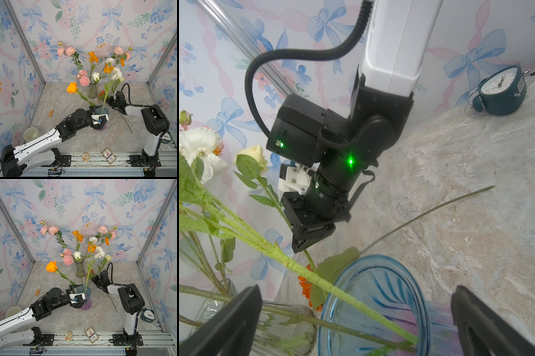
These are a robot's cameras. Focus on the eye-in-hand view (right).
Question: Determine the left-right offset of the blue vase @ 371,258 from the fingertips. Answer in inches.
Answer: Right 0.5 inches

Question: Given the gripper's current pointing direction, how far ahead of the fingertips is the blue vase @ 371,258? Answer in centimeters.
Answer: Approximately 7.1 centimeters

